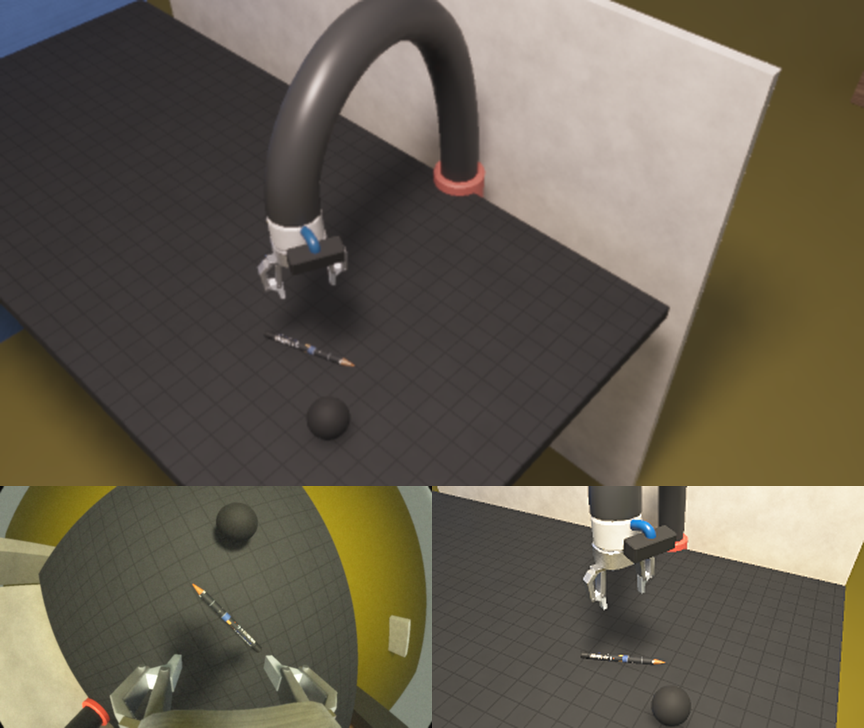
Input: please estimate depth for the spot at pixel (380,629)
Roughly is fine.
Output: 97 centimetres
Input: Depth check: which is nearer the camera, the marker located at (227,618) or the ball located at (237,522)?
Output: The ball
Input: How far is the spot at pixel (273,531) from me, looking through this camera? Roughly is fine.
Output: 21 centimetres
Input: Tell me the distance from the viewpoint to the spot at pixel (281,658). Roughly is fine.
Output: 24 centimetres
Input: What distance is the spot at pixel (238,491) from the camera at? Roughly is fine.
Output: 20 centimetres
